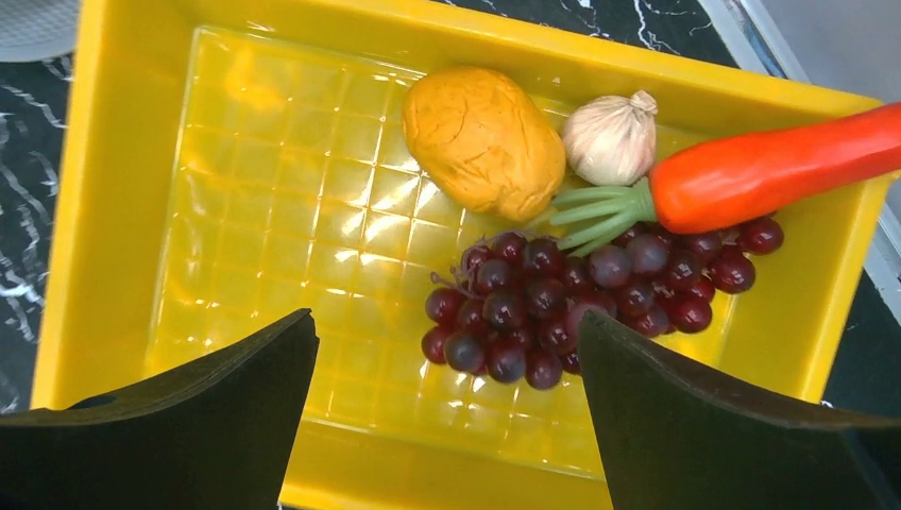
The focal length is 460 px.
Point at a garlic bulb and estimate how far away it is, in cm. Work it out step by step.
Location: (608, 135)
Edge pixels: (609, 96), (609, 184)
Size in the image = 184 − 96 = 88 px
True size ≈ 4.3 cm
Distance from the camera = focal length × true size ÷ size in the image = 460 × 4.3 ÷ 88 = 22.5 cm
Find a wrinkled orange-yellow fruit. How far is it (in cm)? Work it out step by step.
Location: (482, 140)
Edge pixels: (426, 76), (543, 209)
Size in the image = √((543 − 426)² + (209 − 76)²) = 177 px
True size ≈ 8.7 cm
Distance from the camera = focal length × true size ÷ size in the image = 460 × 8.7 ÷ 177 = 22.6 cm
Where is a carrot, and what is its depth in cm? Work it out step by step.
Location: (730, 180)
Edge pixels: (719, 139), (740, 222)
Size in the image = √((740 − 719)² + (222 − 139)²) = 86 px
True size ≈ 3.9 cm
Distance from the camera = focal length × true size ÷ size in the image = 460 × 3.9 ÷ 86 = 20.9 cm
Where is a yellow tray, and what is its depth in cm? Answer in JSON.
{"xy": [252, 206], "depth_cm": 27.0}
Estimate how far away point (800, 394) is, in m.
0.22
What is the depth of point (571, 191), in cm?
23.8
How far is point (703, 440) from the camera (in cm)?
7.4
